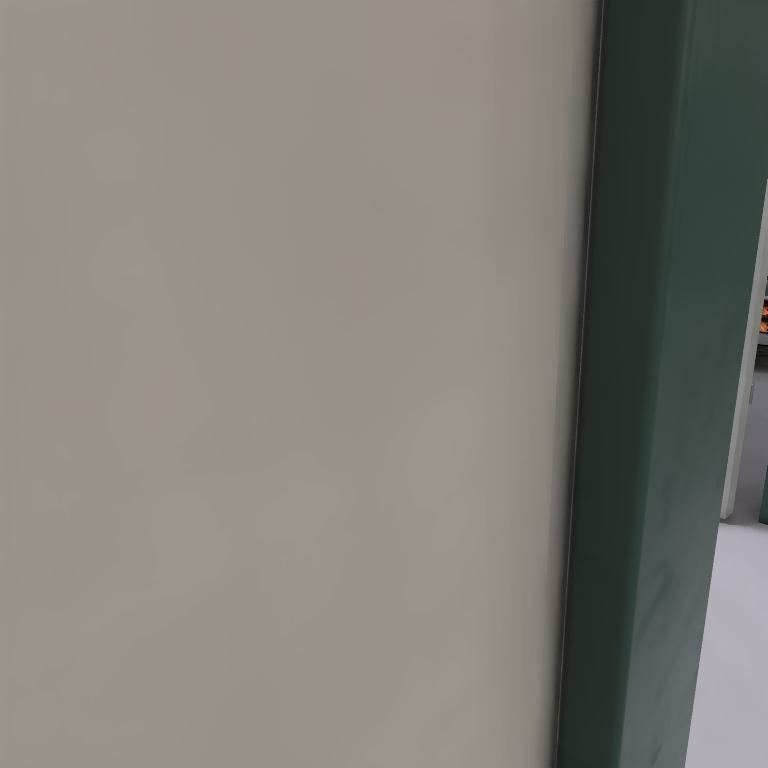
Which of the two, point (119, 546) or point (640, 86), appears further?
point (640, 86)

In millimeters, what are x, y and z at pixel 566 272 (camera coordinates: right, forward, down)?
(46, 160, -28)

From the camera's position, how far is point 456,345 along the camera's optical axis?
13.1 cm

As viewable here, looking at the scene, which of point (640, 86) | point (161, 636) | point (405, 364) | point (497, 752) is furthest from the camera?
point (497, 752)

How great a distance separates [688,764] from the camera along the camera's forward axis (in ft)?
2.413

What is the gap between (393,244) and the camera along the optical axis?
4.42 inches

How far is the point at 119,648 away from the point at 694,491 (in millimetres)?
172

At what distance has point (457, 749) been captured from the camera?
6.43 inches

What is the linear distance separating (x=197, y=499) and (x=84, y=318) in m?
0.031

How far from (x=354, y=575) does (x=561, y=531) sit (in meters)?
0.086

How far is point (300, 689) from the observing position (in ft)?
0.382

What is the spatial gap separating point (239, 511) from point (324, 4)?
0.076 m

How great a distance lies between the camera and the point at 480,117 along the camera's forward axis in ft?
0.403

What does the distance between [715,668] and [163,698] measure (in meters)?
0.983

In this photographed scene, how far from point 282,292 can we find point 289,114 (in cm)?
2.5

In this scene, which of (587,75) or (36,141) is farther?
(587,75)

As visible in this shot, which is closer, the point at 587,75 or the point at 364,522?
the point at 364,522

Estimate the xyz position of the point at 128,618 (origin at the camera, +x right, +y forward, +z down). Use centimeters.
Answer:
(-3.5, 8.9, 3.3)

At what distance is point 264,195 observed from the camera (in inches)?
3.60

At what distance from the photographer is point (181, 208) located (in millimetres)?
83

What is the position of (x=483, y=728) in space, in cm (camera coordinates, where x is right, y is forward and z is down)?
(2.7, 17.1, 9.3)

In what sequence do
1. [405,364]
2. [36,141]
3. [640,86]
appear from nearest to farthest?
[36,141] → [405,364] → [640,86]

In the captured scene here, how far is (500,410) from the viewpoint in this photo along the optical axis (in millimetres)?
148
